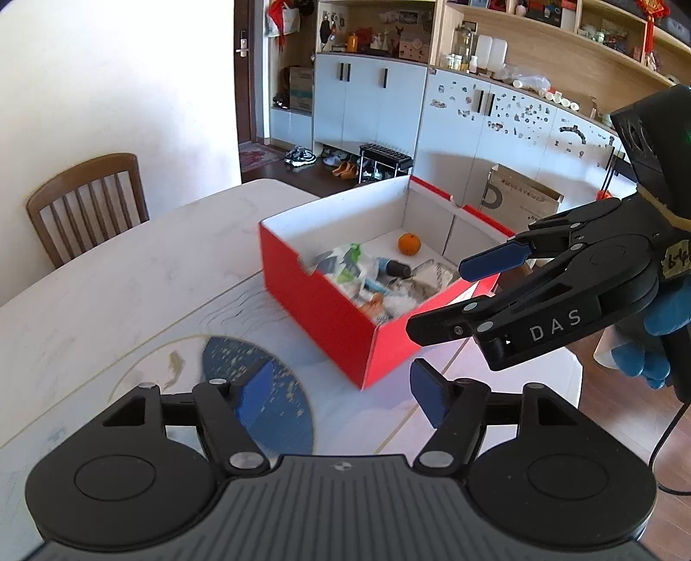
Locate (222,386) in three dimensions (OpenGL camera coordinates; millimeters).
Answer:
(-41, -35, -104)

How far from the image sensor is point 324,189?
7.598 ft

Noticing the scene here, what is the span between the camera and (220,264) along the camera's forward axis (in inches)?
18.66

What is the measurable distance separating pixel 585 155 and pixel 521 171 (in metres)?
0.418

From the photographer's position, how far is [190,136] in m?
1.087

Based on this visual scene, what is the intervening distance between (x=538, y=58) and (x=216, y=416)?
7.474 ft

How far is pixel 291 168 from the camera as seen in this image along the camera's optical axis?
2576mm

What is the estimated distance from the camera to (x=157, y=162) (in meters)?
1.035

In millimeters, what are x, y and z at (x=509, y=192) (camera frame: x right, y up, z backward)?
(912, 517, -1538)

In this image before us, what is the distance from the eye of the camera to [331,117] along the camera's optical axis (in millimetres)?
2335

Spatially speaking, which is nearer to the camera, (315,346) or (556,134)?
(315,346)

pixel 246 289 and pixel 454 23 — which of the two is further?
pixel 454 23

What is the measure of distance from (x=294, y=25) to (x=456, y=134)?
1.857m

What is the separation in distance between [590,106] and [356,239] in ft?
6.329

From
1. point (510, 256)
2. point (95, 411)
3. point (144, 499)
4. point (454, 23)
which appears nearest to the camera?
point (144, 499)

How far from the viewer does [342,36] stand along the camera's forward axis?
6.747ft

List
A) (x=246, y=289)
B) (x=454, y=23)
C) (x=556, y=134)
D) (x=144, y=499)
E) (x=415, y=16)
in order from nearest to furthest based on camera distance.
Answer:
(x=144, y=499), (x=246, y=289), (x=556, y=134), (x=454, y=23), (x=415, y=16)

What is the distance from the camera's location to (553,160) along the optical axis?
1401 mm

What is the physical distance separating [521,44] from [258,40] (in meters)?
2.217

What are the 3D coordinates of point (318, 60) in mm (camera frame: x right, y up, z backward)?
(-178, 1791, -2084)

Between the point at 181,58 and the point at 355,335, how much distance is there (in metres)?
1.201

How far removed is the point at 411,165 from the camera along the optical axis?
204.5 cm

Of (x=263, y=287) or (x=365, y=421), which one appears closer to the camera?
(x=365, y=421)
